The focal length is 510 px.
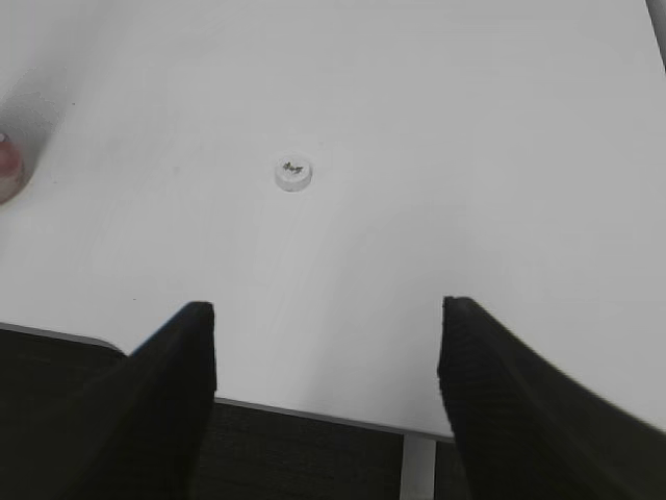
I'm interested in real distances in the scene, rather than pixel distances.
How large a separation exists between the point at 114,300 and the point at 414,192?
248 millimetres

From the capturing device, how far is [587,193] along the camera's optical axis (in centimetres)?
43.6

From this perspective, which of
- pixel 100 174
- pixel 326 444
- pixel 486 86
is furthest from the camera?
pixel 326 444

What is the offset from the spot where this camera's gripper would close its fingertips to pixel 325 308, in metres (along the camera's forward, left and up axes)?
(0.253, 0.006, -0.032)

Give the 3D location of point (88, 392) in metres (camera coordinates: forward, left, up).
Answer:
(0.081, 0.039, -0.025)

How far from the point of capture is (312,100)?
481 mm

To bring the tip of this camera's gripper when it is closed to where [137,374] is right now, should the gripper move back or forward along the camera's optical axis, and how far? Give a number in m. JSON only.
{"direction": "back", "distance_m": 0.036}

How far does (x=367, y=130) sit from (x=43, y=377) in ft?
3.324

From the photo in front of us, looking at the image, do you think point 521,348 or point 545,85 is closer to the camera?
point 521,348

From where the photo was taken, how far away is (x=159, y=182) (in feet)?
1.400

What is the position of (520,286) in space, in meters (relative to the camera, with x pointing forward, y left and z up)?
(0.389, -0.140, -0.042)

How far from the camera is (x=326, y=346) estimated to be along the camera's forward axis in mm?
359

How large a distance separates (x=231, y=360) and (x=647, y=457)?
12.44 inches

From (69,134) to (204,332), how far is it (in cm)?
41.2

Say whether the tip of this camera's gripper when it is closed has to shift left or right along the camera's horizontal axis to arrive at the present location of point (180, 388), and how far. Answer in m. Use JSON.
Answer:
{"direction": "left", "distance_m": 0.028}

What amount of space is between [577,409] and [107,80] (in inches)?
20.00

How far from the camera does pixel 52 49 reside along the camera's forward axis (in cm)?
50.4

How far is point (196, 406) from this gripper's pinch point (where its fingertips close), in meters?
0.033

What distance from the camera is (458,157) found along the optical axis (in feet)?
1.482

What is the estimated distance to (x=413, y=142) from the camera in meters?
0.459

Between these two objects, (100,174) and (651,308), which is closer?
(651,308)

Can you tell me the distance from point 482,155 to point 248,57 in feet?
0.810

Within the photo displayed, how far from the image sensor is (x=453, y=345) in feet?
0.363

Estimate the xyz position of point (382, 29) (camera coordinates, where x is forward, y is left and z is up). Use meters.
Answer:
(0.537, -0.049, 0.211)

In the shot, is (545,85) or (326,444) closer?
(545,85)

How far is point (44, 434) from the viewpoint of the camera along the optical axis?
6.9 centimetres

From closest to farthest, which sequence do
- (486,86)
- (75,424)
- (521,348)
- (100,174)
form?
1. (75,424)
2. (521,348)
3. (100,174)
4. (486,86)
